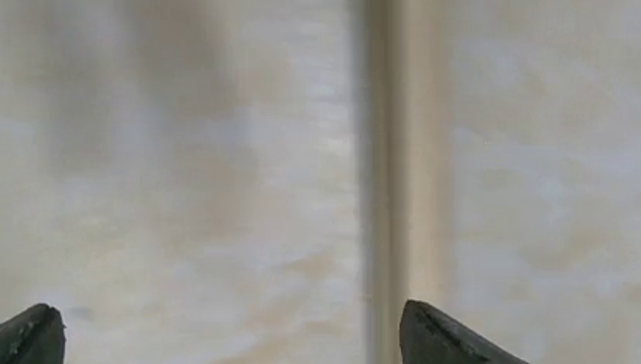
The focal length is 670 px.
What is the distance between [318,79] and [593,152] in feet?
0.351

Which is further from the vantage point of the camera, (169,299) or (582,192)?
(582,192)

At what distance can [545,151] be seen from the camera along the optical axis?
249 millimetres

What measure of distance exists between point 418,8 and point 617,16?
0.231 feet

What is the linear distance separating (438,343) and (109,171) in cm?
13.1

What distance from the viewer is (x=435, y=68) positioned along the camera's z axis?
229 millimetres

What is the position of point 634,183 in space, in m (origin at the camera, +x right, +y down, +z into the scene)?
(0.116, 0.001, 0.263)

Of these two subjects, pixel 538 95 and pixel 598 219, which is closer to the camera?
pixel 538 95

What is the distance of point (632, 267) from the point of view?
0.902 ft

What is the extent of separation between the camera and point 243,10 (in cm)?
20.8

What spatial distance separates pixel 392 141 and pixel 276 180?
0.137 feet

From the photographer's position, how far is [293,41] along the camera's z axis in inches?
8.45

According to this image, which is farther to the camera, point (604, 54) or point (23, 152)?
point (604, 54)

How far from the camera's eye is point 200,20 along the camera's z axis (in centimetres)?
20.6

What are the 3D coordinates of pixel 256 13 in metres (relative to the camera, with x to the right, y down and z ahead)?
(-0.020, -0.052, 0.209)

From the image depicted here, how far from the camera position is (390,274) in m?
0.250

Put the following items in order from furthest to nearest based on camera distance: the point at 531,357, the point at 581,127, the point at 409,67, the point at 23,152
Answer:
the point at 531,357 > the point at 581,127 > the point at 409,67 > the point at 23,152

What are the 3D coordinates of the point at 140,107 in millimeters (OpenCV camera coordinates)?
(-57, -24, 209)

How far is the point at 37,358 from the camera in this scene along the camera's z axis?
12.3 centimetres

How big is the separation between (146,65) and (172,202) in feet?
0.151

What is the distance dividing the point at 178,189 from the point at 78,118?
0.040 metres

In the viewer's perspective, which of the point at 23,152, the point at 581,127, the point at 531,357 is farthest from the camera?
the point at 531,357

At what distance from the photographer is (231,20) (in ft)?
0.682
